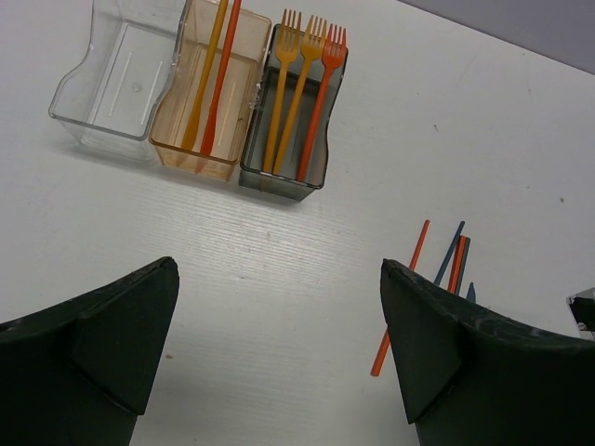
### From where this photo was taken, how far away is the spot at pixel (131, 168)?
a. 36.8 cm b. 69.7 cm c. 250.2 cm d. 132.1 cm
a. 36.8 cm

### Which object has the greater depth, the spot at pixel (369, 170) or the red stick at (216, 88)?
a. the spot at pixel (369, 170) b. the red stick at (216, 88)
a. the spot at pixel (369, 170)

### How do the spot at pixel (91, 361) and the spot at pixel (523, 295) compare, which is closer to the camera?
a. the spot at pixel (91, 361) b. the spot at pixel (523, 295)
a. the spot at pixel (91, 361)

### Could you estimate how far the spot at pixel (271, 72) is from the camera?
a. 16.9 cm b. 7.8 cm c. 3.6 cm d. 36.8 cm
d. 36.8 cm

### i need the depth for the spot at pixel (571, 204)
a. 49.1 cm b. 94.1 cm
a. 49.1 cm

### I'd like the distance from the camera to the spot at pixel (171, 136).
a. 36.8 cm b. 19.2 cm c. 10.0 cm d. 70.5 cm
a. 36.8 cm

